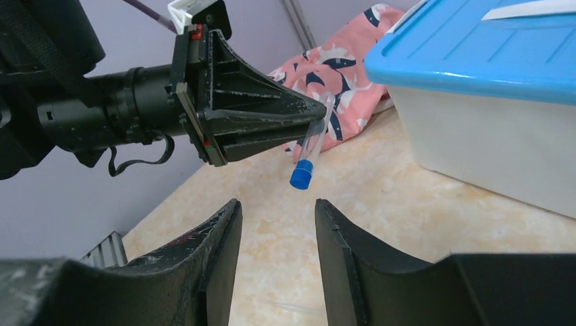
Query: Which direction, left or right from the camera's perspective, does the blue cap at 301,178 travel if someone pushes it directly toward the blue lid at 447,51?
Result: right
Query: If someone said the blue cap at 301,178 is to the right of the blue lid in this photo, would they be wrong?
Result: yes
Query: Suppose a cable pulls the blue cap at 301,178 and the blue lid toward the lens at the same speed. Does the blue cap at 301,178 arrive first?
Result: yes
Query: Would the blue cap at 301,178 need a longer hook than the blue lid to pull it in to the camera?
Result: no
